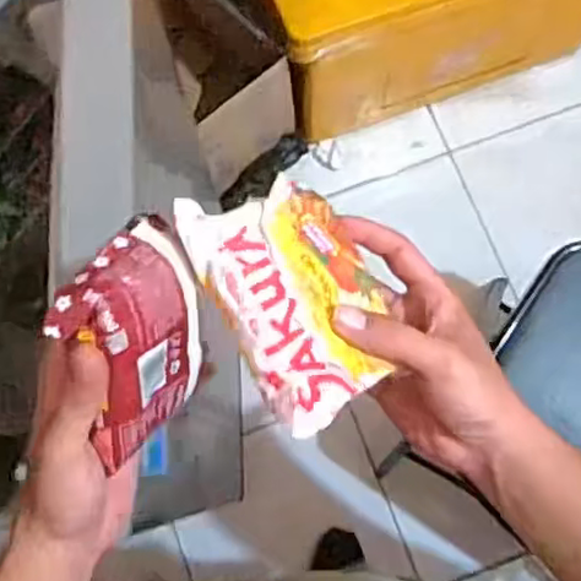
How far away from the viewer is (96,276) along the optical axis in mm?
383

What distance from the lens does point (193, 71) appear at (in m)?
1.572

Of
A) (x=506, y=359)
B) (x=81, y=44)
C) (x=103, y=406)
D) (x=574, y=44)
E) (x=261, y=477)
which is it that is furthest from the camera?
(x=574, y=44)

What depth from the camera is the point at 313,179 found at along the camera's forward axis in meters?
1.673

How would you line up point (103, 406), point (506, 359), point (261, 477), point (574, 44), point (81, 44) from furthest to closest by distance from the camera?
point (574, 44)
point (261, 477)
point (506, 359)
point (81, 44)
point (103, 406)

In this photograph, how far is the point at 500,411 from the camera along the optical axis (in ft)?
1.429

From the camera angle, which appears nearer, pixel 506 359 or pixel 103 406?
pixel 103 406

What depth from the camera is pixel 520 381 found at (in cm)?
123.7

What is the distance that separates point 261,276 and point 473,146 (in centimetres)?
140.2

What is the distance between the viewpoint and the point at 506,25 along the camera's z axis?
160.4 cm

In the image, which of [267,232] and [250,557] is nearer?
[267,232]

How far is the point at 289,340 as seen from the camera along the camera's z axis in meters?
0.406

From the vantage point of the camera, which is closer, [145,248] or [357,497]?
[145,248]

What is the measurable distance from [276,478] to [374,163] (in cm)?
69.1

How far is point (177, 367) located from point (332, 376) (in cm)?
8.4

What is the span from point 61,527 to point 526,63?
1.527 m

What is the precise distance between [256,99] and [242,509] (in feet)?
2.565

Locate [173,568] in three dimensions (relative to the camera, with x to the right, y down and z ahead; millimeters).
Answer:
(-216, 511, 1476)

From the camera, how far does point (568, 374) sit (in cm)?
121.2

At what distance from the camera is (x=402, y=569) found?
1.493 m

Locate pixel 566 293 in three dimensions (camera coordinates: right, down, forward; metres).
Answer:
(0.419, 0.005, 1.213)

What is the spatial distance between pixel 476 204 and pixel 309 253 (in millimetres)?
1340

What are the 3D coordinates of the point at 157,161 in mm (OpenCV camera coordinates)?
(-263, -256, 1592)
